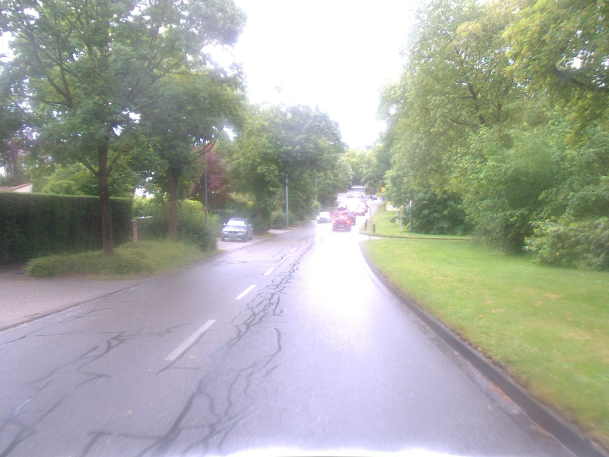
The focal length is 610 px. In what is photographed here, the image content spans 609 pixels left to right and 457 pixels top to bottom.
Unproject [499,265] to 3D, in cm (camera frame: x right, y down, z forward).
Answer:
(628, 113, 1962)

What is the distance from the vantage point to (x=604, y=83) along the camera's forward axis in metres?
14.8

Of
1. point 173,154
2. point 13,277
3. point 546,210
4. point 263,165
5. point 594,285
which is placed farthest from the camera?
point 263,165

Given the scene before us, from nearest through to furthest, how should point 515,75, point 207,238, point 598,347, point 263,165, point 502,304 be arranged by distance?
point 598,347 < point 502,304 < point 515,75 < point 207,238 < point 263,165

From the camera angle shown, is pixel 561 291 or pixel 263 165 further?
pixel 263 165

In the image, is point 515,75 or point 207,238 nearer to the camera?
point 515,75

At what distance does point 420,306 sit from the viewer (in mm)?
11414

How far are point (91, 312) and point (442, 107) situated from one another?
2854 cm

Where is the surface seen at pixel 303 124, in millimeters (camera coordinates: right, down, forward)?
(-83, -8321, 51480)

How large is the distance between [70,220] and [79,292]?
34.6 feet

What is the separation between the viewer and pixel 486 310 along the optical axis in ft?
31.7

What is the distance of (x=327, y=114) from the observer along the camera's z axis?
161ft

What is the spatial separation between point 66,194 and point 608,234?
23878 millimetres

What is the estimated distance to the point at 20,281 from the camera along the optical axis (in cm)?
1755

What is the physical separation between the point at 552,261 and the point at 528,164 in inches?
193

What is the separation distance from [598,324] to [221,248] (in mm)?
29822

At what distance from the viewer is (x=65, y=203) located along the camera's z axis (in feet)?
81.0

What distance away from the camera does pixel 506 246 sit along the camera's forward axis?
25.6 metres

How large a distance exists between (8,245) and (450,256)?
54.7 feet

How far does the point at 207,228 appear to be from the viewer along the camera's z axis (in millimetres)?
28757

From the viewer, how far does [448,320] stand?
9.28m

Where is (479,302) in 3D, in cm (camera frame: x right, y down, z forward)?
(306, 123, 1064)

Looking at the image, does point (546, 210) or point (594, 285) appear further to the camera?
point (546, 210)
